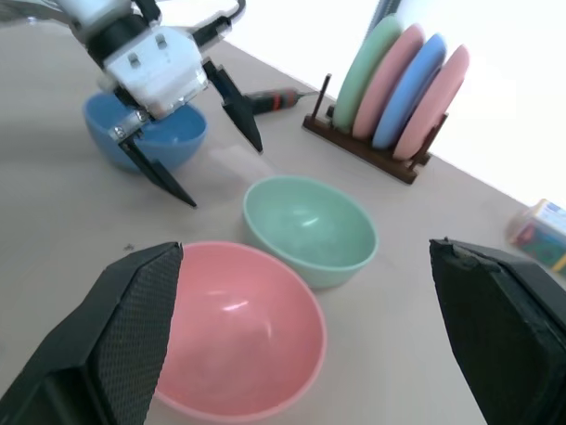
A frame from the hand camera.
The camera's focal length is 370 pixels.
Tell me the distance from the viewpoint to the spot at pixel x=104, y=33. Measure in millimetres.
264 mm

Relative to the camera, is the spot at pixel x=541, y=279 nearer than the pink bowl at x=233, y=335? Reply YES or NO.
YES

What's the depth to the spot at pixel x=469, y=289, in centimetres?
7.9 cm

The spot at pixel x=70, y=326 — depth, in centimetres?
6.1 cm

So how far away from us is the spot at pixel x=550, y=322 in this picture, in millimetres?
62 mm

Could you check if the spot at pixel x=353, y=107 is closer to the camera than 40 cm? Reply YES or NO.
NO

